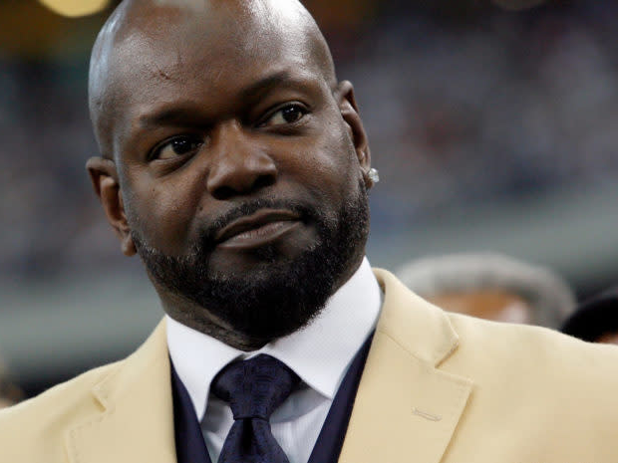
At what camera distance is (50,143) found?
48.2 ft

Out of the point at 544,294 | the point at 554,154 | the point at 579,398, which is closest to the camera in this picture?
the point at 579,398

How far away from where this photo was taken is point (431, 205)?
1323 centimetres

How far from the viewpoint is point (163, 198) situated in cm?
390

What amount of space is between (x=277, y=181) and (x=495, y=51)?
10000 millimetres

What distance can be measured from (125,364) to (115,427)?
1.07ft

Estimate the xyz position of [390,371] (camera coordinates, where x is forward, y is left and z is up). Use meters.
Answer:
(3.80, -0.14, -0.25)

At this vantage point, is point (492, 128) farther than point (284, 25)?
Yes

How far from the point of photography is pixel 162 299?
4.22 metres

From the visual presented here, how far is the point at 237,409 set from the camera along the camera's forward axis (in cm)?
379

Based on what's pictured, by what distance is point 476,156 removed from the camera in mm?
13152

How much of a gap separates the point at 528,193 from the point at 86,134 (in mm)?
3356

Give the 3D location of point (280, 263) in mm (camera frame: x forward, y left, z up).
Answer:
(3722, 49, -55)

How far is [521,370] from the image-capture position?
12.1ft

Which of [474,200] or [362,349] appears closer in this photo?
[362,349]

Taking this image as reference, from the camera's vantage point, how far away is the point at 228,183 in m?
3.67

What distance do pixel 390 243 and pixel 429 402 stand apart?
373 inches

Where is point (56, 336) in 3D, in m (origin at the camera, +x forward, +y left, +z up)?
(13.92, 1.62, -0.67)

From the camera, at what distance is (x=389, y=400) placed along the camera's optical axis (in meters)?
3.71

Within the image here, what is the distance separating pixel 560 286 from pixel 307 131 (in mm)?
4583

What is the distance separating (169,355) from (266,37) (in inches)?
28.9

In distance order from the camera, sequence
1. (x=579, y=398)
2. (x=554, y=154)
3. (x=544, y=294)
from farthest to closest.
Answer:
(x=554, y=154) → (x=544, y=294) → (x=579, y=398)

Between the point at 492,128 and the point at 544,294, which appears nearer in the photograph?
the point at 544,294
